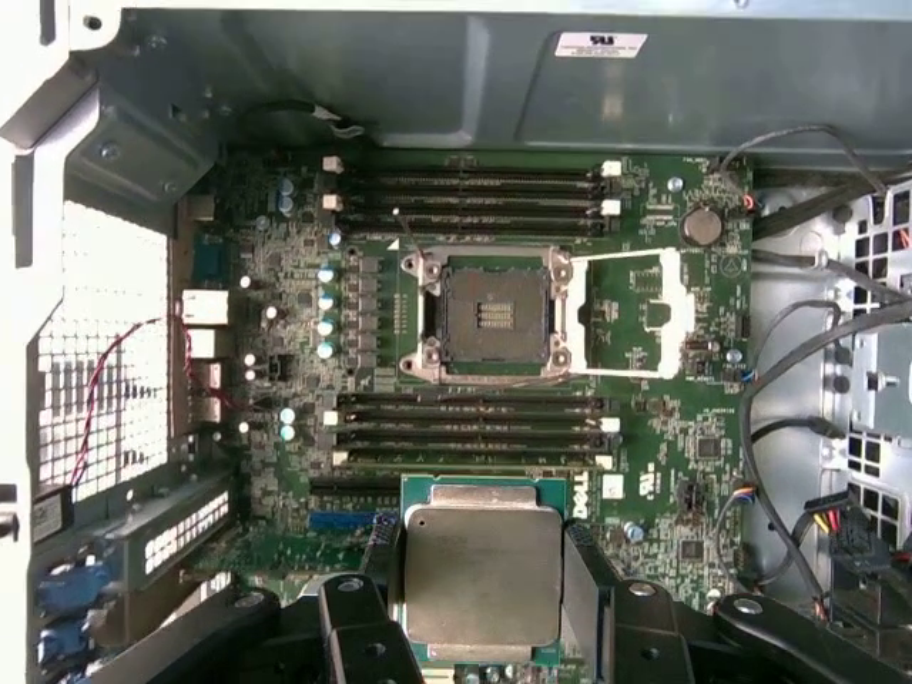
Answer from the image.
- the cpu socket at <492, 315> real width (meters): 0.081
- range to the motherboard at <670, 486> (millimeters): 318
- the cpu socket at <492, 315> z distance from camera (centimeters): 31.3
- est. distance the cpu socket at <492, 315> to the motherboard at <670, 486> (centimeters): 14.0
